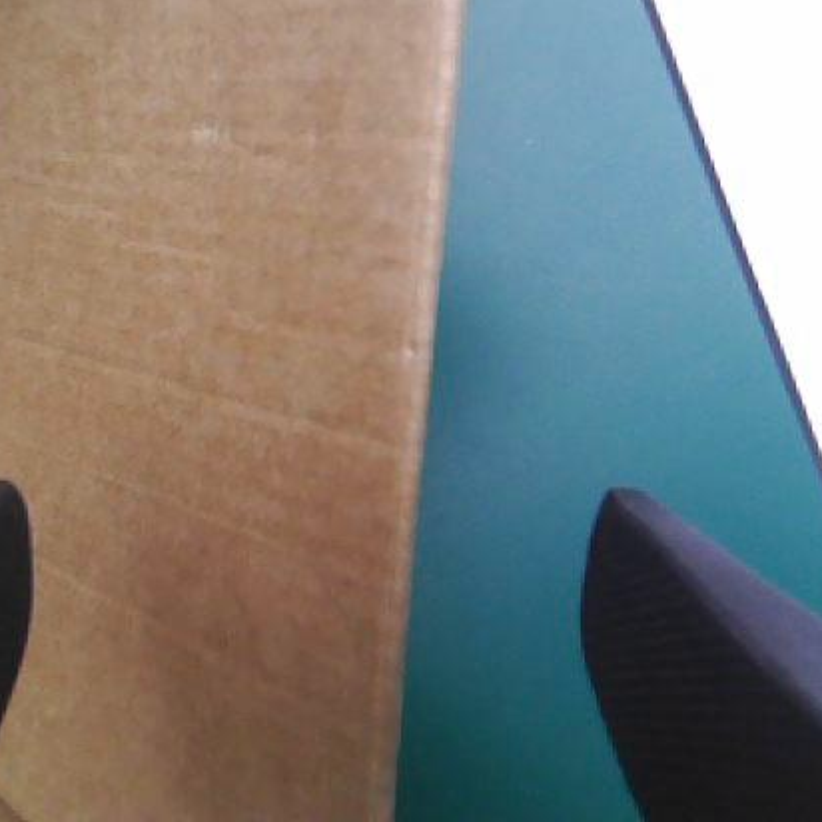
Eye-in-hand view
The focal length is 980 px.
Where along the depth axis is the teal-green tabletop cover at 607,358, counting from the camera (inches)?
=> Around 8.9 inches
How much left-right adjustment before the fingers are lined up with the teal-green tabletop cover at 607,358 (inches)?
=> Right by 2.7 inches
